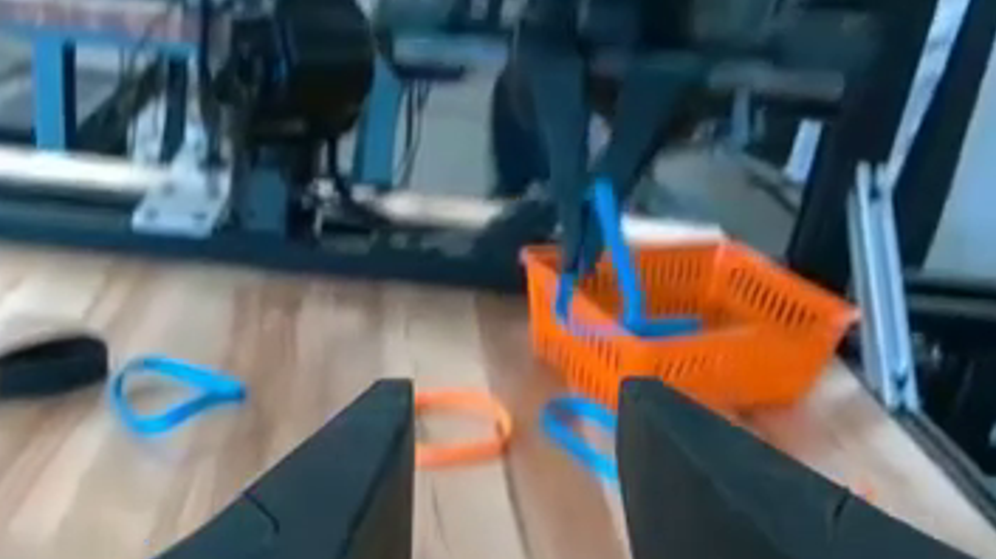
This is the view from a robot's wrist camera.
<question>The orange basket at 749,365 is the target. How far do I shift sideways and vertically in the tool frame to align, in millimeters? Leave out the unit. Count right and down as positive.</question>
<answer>(143, 151)</answer>
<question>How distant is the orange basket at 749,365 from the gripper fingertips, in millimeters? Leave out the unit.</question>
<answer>383</answer>
